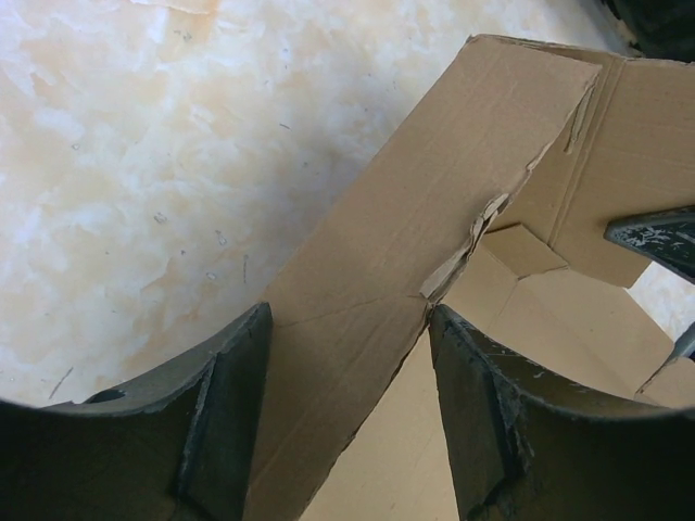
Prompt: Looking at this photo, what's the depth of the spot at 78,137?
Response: Depth: 9.8 in.

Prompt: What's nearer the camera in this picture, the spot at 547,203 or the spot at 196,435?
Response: I'd say the spot at 196,435.

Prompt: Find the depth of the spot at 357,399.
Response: The camera is 5.3 in from the spot at 357,399.

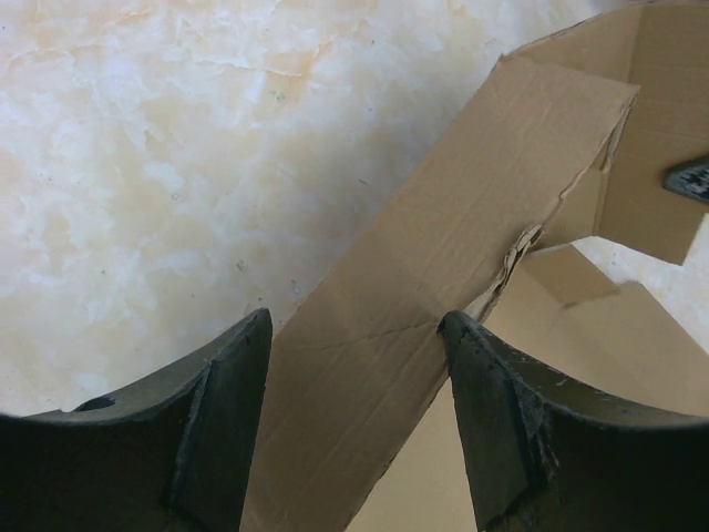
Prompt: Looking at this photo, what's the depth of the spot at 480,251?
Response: Depth: 6.3 in.

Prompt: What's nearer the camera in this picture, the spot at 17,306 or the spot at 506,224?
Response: I'd say the spot at 506,224.

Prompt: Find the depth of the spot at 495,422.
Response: The camera is 3.7 in from the spot at 495,422.

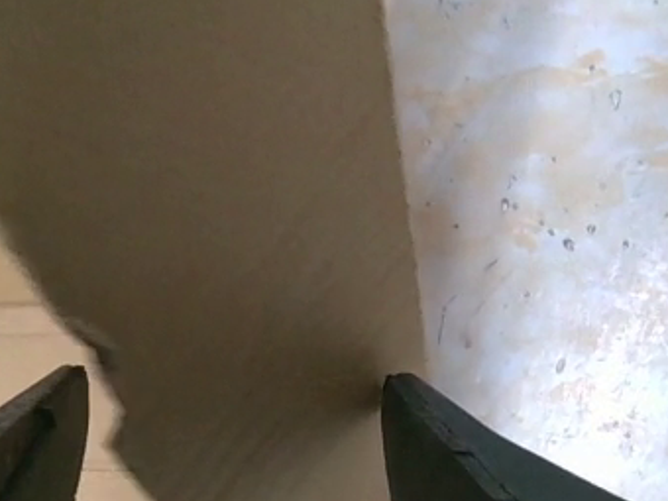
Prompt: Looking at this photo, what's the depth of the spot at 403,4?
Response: Depth: 9.3 in.

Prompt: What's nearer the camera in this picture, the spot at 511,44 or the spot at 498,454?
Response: I'd say the spot at 498,454.

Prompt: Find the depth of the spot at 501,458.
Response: The camera is 4.0 in from the spot at 501,458.

